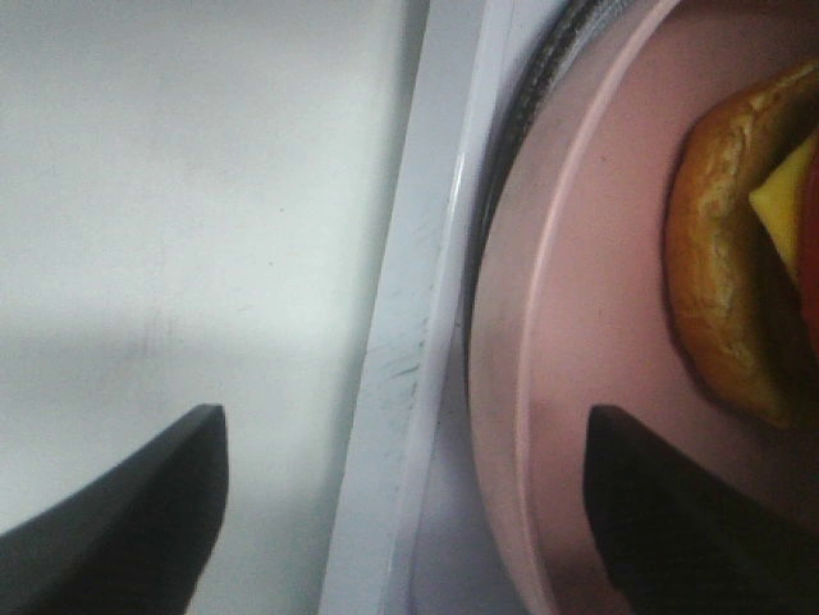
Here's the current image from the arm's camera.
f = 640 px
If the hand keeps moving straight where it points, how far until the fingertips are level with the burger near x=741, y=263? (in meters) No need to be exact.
About 0.05 m.
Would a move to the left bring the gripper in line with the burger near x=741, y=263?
No.
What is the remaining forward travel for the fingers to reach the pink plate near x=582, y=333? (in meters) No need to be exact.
About 0.05 m.
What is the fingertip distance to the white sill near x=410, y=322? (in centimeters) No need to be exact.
About 5 cm.
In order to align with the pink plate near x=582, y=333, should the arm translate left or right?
Right.
